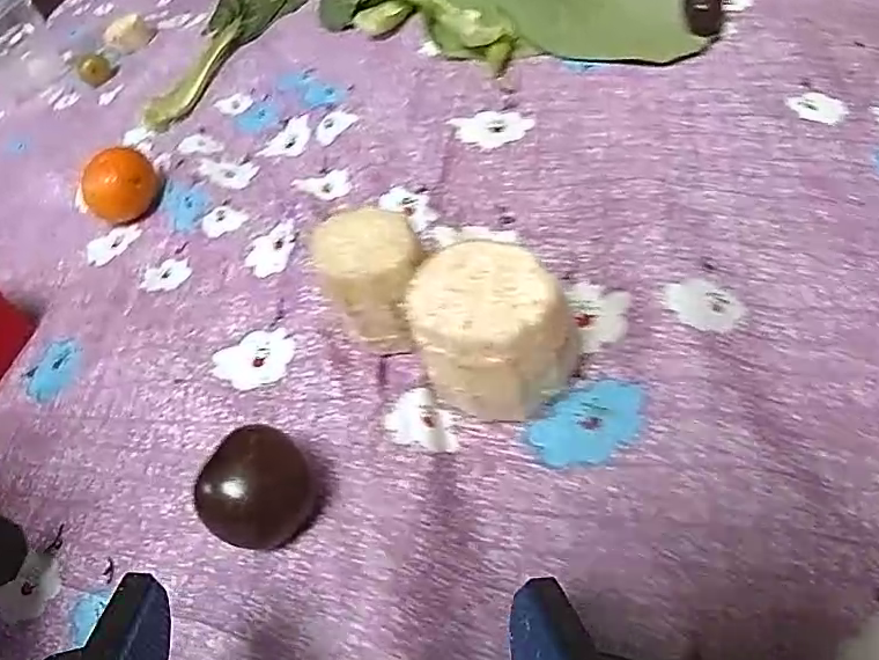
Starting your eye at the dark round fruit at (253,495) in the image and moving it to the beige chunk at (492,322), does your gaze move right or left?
right
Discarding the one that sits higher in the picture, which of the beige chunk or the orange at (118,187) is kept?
the beige chunk
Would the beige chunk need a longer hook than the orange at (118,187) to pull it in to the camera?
no
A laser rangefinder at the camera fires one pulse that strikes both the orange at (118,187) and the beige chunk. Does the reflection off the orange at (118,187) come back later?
yes
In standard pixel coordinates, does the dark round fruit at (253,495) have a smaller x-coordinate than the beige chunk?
yes
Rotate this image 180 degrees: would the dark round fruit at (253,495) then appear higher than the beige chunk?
yes
